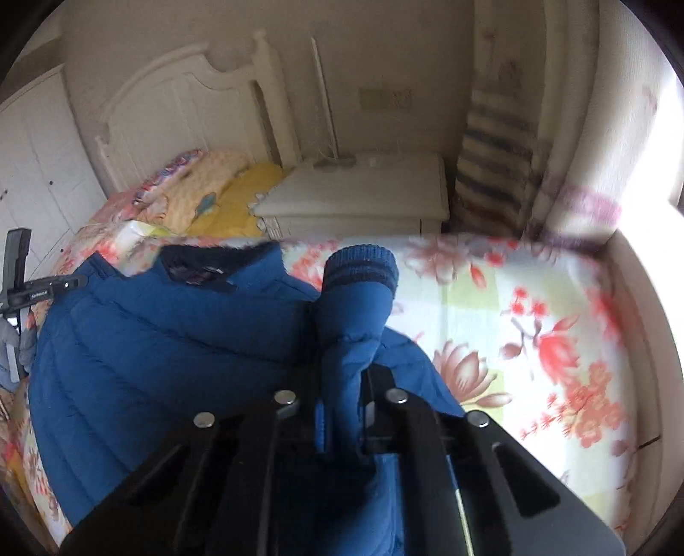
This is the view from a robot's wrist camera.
distance from camera to the white headboard at (180, 99), in m? Number only.
0.787
Of the two, the spot at pixel (506, 282) and the white nightstand at (363, 192), which one is farther back?
white nightstand at (363, 192)
What's the depth to the spot at pixel (557, 307), in m? Number only.
0.189
Along the viewing direction, how far away is the striped curtain at (496, 142), in m? Number only.
0.443
what depth is the spot at pixel (227, 419) at
Answer in m. Number only.
0.069
Along the viewing direction, how far away is the spot at pixel (370, 153), in m? Number only.
0.830
